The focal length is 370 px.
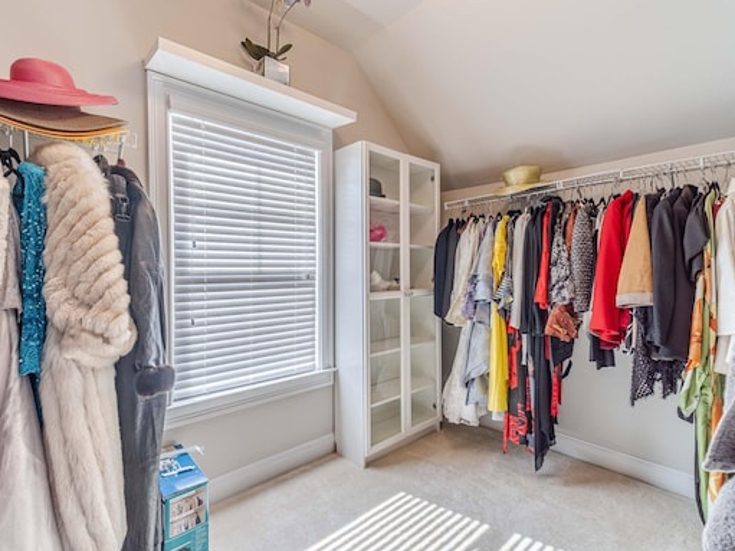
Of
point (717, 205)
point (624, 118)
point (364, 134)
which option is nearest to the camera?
point (717, 205)

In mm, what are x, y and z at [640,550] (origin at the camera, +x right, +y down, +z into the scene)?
(1186, 1204, 1710)

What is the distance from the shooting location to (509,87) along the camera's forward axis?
91.1 inches

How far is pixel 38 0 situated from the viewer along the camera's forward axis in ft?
4.59

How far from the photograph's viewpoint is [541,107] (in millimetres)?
2339

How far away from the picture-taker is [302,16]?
2193 mm

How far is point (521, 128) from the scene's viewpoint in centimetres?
250

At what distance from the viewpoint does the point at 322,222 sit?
7.89 ft

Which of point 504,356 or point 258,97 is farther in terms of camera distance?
point 504,356

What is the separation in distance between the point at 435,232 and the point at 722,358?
1679 millimetres

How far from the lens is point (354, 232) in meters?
2.34

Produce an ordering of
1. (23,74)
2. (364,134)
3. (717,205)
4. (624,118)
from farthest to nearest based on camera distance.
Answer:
(364,134) → (624,118) → (717,205) → (23,74)

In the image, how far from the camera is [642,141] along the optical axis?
2272mm

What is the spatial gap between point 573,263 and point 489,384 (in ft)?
2.95

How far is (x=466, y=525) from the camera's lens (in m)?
1.82

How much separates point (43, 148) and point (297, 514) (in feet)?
6.19

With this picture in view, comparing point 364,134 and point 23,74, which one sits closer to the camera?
point 23,74

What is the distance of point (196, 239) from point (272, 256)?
45 centimetres

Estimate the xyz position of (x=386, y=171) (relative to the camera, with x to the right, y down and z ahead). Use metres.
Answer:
(0.12, -0.74, 2.66)

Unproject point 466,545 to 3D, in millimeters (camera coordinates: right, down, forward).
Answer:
(436, 1213, 1694)

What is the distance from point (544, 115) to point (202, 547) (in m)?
2.89

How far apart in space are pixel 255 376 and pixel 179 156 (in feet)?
4.11

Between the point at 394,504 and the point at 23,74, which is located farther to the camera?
the point at 394,504
